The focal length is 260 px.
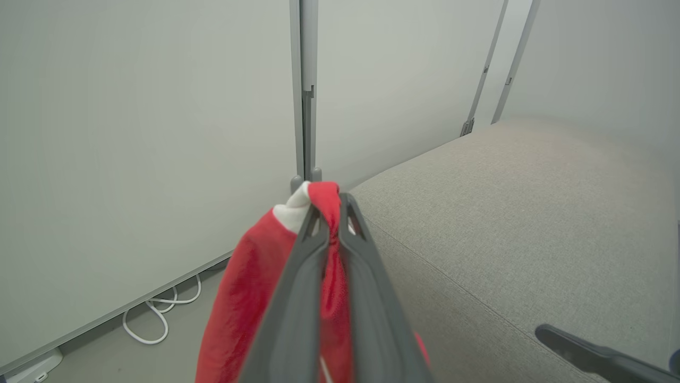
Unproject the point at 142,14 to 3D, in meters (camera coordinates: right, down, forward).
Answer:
(-0.327, -0.282, 0.408)

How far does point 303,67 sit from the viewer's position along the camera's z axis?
0.667 meters

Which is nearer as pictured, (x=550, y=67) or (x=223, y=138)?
(x=223, y=138)

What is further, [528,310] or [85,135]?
[85,135]

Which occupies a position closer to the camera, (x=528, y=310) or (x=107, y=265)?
(x=528, y=310)

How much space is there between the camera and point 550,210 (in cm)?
48.2

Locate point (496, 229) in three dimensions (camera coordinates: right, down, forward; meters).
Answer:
(0.266, 0.077, 0.441)

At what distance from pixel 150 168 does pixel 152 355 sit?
17.13 inches

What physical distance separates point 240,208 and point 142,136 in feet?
0.981

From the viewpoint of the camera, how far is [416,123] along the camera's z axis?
1.126 meters

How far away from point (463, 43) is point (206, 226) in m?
1.180

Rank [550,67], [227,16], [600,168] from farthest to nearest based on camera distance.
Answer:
[550,67] → [600,168] → [227,16]

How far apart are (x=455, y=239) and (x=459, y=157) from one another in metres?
0.313

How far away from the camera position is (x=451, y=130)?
1380 mm

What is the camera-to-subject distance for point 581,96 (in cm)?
104.7

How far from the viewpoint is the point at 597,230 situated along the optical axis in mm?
441

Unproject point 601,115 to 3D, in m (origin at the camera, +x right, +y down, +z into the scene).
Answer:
(1.062, -0.285, 1.011)

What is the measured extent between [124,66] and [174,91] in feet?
0.279

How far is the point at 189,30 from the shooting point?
462 millimetres

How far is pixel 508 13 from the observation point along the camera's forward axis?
1.159 m

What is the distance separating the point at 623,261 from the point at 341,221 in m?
0.548

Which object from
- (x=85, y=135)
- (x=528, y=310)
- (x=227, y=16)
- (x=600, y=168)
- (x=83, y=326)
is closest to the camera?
(x=528, y=310)

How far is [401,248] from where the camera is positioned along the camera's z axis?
17.58 inches
